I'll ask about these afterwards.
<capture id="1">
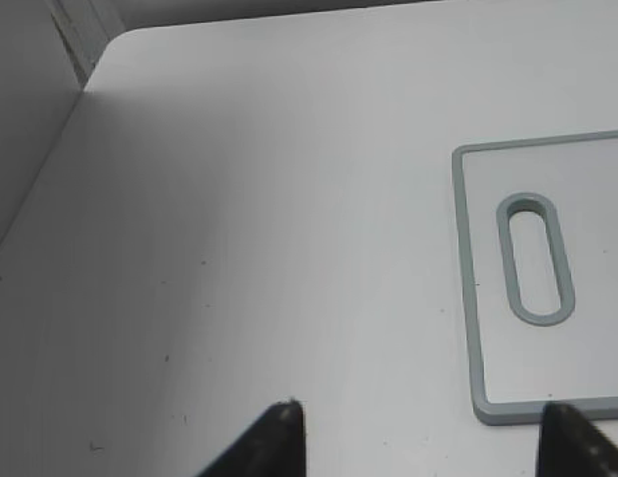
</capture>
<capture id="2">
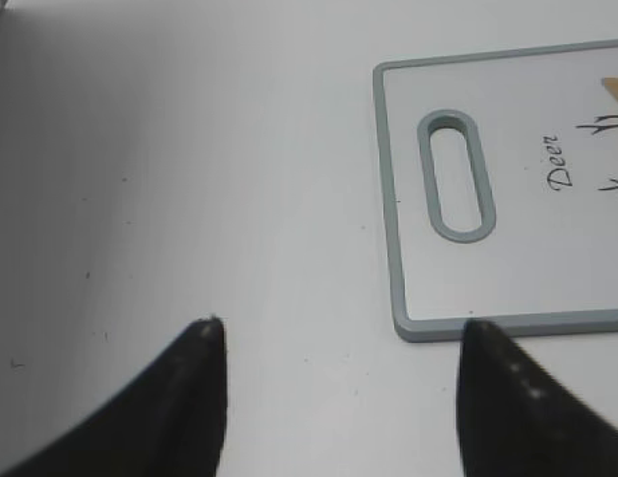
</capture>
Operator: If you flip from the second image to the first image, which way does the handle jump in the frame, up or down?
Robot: down
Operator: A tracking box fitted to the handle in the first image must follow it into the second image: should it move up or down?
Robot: up
